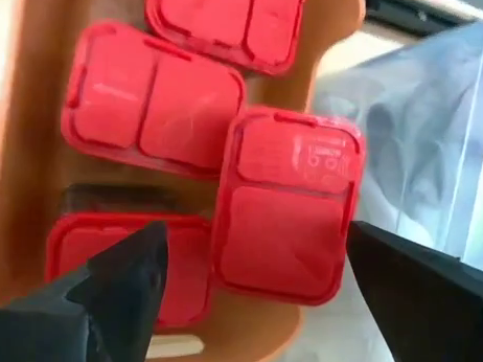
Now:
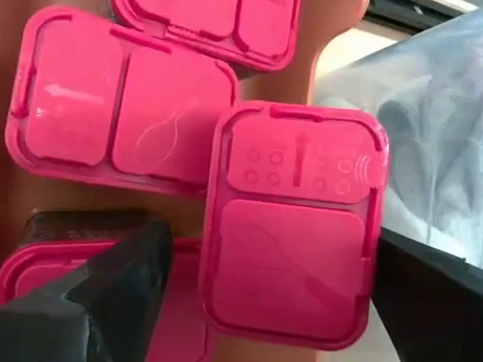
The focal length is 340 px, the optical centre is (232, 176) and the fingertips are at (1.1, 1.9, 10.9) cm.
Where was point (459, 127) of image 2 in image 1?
[433, 131]
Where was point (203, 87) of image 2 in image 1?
[215, 89]
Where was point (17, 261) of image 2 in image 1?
[62, 226]
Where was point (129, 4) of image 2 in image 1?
[158, 18]
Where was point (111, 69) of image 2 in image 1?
[143, 72]
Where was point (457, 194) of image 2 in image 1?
[427, 188]
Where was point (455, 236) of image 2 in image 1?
[423, 224]
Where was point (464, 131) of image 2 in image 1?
[437, 135]
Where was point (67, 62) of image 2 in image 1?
[110, 65]
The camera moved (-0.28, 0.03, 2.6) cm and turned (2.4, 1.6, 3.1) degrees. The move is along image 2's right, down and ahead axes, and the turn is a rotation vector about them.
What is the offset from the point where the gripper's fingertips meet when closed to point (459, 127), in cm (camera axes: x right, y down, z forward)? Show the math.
Same point in image 1: (433, 131)
Lens distortion: small
Without the rotation = (433, 131) rotated by (-2.4, -1.6, -3.1) degrees = (417, 136)
Disparity in x = 417 - 459 = -42 px
Pixels from centre = 417 - 232 = 185 px
Depth = (focal length · move right - pixels from centre · move ahead) / disparity = (340 · (-0.28) - 185 · 2.6) / (-42) = (-95.2 - 481) / (-42) = -576.2 / (-42) = 13.7 cm
Right of the camera = (x - centre x) · depth / focal length = (459 - 232) · 13.7 / 340 = 9.1 cm
Down from the camera = (y - centre y) · depth / focal length = (127 - 176) · 13.7 / 340 = -2.0 cm
Offset = (right, down, depth) - fingertips = (9.1, -2.0, 13.7) - (1.1, 1.9, 10.9) = (8.0, -3.9, 2.8) cm
Between the fingers? no
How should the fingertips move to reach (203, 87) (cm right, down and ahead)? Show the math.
Same point in image 1: (215, 89)
Lens distortion: small
Without the rotation = (215, 89) rotated by (-2.4, -1.6, -3.1) degrees = (201, 105)
Disparity in y = 105 - 87 = 18 px
Pixels from centre = 105 - 176 = -71 px
Depth = (focal length · move down - pixels from centre · move ahead) / disparity = (340 · 0.03 - (-71) · 2.6) / 18 = (10.2 - (-184.6)) / 18 = 194.8 / 18 = 10.8 cm
Right of the camera = (x - centre x) · depth / focal length = (203 - 232) · 10.8 / 340 = -0.9 cm
Down from the camera = (y - centre y) · depth / focal length = (87 - 176) · 10.8 / 340 = -2.8 cm
Offset = (right, down, depth) - fingertips = (-0.9, -2.8, 10.8) - (1.1, 1.9, 10.9) = (-2.0, -4.7, -0.1) cm
Between the fingers? no
